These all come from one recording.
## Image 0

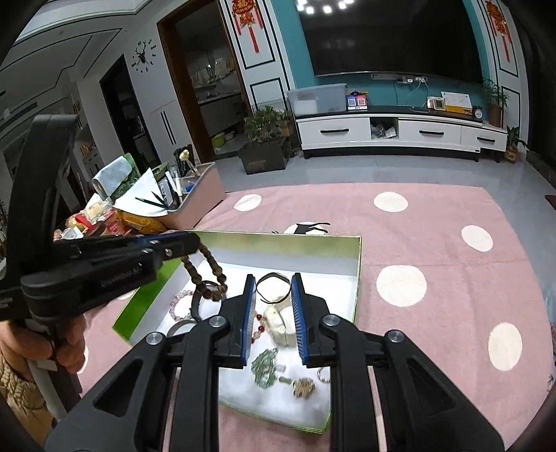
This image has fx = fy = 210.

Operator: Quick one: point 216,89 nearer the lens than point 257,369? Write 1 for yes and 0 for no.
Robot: 0
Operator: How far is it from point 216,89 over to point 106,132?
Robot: 2.23 meters
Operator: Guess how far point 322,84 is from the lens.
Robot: 1.61 meters
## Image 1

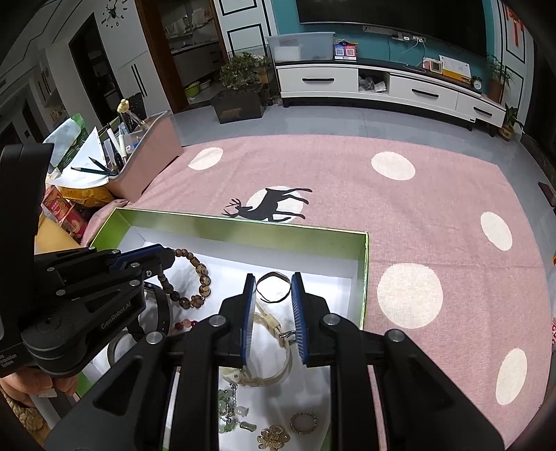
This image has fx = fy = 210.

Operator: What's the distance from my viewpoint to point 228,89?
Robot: 1.55 meters
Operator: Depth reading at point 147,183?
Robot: 0.36 meters
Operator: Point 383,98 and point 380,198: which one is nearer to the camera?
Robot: Point 380,198
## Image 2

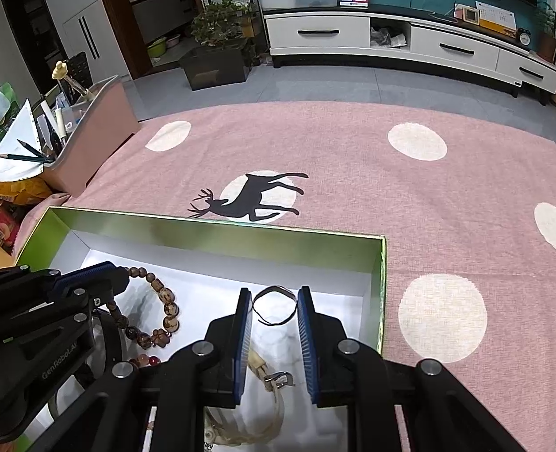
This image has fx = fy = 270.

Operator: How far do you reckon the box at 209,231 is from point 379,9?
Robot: 1.67 meters
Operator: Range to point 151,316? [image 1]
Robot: 0.19 meters
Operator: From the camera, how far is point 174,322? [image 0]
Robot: 0.28 meters
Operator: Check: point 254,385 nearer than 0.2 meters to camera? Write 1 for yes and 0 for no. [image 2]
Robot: 1
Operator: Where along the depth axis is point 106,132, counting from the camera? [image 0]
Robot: 2.54 meters
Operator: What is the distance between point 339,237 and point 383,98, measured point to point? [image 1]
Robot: 1.65 meters
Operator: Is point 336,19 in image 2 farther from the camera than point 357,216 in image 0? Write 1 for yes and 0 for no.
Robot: 1
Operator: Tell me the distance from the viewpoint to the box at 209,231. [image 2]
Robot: 0.15 meters
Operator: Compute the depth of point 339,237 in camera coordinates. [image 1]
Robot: 0.14 meters
